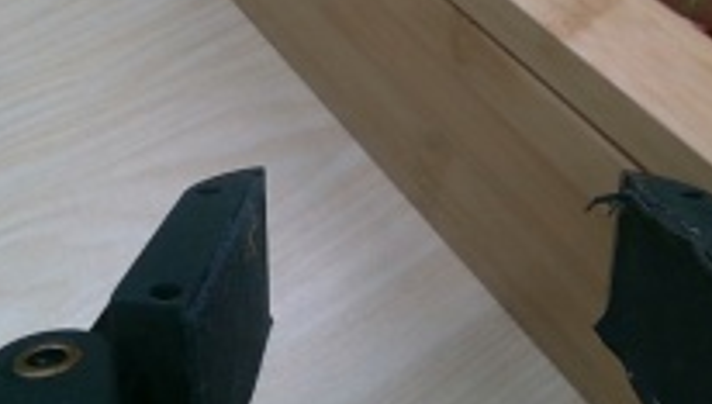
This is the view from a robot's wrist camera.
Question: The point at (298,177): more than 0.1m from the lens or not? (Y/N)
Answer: Y

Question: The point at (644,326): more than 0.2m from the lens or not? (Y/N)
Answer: N

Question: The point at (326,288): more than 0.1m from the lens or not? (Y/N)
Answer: Y

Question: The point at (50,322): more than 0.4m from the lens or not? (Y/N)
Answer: N

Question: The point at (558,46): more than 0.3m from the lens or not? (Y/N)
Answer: N

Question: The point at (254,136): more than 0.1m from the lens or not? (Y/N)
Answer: Y

